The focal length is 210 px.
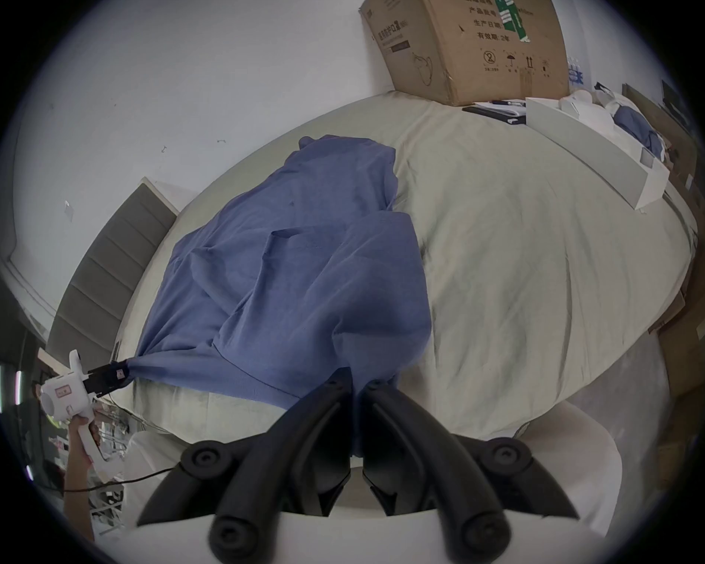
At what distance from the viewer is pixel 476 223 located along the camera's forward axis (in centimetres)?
17.9

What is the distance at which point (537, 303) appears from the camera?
0.12 metres

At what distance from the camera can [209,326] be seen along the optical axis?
218 mm

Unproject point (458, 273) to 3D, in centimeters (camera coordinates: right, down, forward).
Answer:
(8.7, -0.7, 16.0)

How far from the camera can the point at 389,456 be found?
63mm

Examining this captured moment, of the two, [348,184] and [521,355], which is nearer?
[521,355]

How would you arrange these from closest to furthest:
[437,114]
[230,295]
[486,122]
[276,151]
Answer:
[230,295]
[486,122]
[437,114]
[276,151]

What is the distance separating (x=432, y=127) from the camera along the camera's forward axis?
1.081 ft

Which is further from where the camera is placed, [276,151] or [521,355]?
[276,151]

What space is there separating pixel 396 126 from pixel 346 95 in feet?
2.27

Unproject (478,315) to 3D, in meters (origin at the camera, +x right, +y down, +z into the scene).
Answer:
(0.092, 0.024, 0.136)

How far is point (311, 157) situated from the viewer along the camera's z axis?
0.37 metres

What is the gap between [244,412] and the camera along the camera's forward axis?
154 mm

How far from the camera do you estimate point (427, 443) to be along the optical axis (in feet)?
0.16

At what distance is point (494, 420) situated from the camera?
94mm

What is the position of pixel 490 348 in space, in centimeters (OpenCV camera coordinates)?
(9.4, 4.6, 12.0)

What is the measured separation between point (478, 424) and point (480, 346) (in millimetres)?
53

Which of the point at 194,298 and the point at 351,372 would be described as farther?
the point at 194,298

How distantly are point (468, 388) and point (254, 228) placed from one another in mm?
344

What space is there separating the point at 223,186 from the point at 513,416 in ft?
3.21

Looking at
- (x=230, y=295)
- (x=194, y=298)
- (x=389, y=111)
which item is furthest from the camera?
(x=389, y=111)

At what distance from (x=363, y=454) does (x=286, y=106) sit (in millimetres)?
1215

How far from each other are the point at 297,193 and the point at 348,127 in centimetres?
34.2
